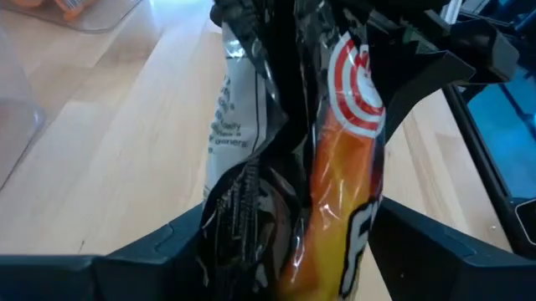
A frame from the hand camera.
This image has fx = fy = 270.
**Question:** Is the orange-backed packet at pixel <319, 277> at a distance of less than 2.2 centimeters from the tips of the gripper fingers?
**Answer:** no

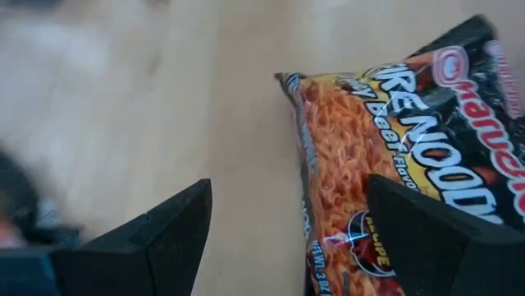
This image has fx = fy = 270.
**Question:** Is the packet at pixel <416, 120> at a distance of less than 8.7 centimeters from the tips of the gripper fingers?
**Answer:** yes

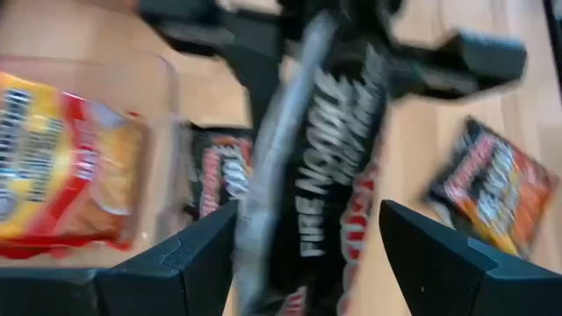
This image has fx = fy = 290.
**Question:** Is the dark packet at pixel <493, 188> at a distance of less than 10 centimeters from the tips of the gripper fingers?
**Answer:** no

